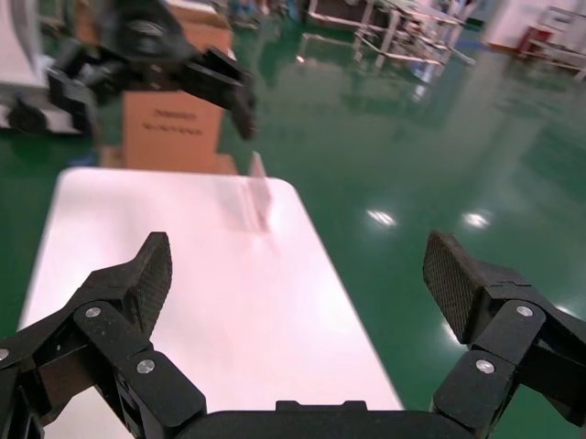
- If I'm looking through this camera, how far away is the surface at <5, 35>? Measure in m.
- 1.627 metres
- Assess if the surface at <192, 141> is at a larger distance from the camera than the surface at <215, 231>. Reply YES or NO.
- YES
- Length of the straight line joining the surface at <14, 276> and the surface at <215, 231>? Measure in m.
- 0.840 metres
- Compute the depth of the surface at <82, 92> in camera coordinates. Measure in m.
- 0.251 metres
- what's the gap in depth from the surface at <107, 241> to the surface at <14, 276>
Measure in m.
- 0.468 metres
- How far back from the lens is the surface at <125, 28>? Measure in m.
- 0.304 metres
